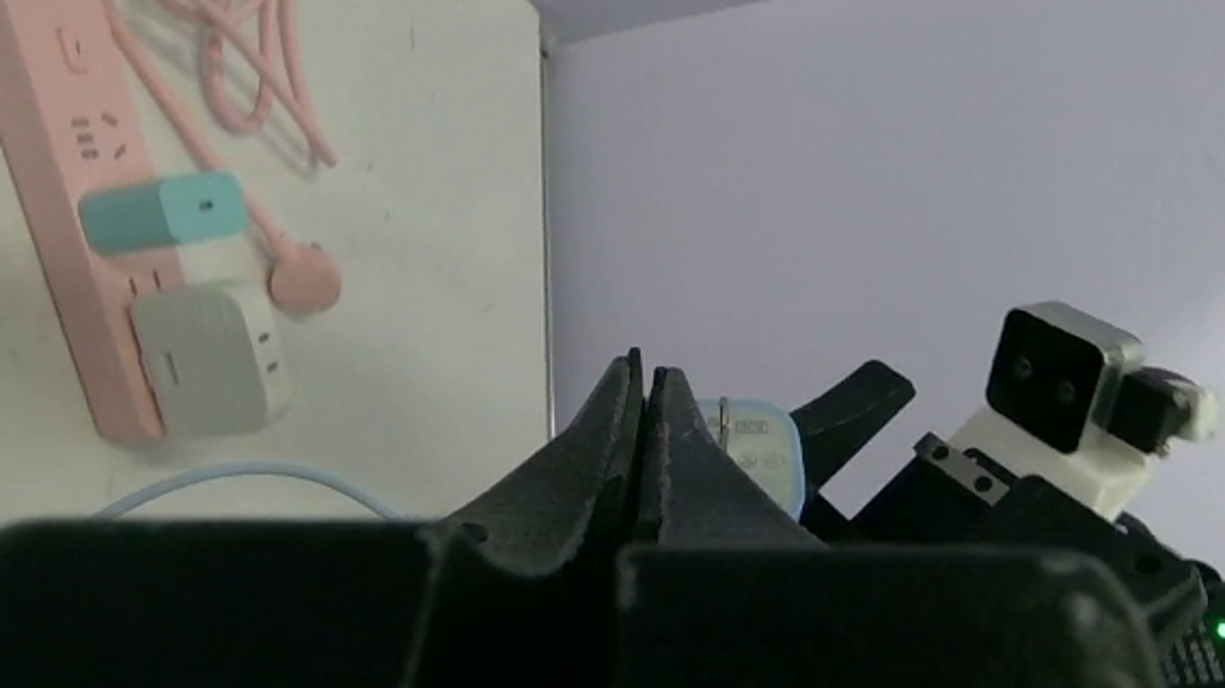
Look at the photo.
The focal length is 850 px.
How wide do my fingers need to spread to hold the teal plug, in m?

0.024

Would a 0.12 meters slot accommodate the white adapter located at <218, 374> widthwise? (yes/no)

yes

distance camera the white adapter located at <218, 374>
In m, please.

0.346

